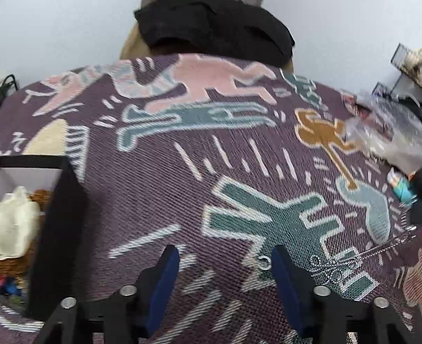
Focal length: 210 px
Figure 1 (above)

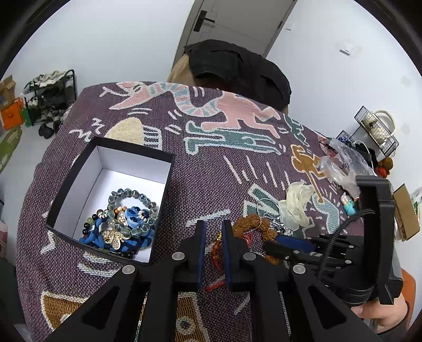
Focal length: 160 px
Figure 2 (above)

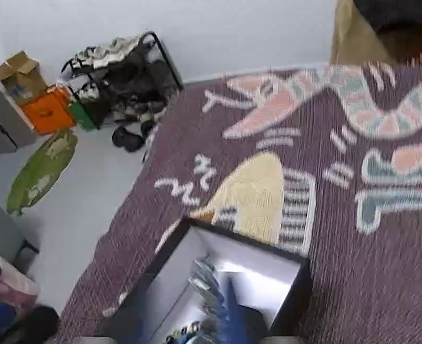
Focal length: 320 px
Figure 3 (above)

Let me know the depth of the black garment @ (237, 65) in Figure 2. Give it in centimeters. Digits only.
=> 49.9
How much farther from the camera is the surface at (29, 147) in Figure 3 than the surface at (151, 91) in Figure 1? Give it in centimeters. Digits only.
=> 209.5
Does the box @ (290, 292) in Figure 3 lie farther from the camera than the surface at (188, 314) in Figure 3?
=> no
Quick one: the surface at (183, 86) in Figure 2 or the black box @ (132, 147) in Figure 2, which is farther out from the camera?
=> surface at (183, 86) in Figure 2
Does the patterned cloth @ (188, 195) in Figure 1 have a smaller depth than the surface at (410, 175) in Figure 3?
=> yes
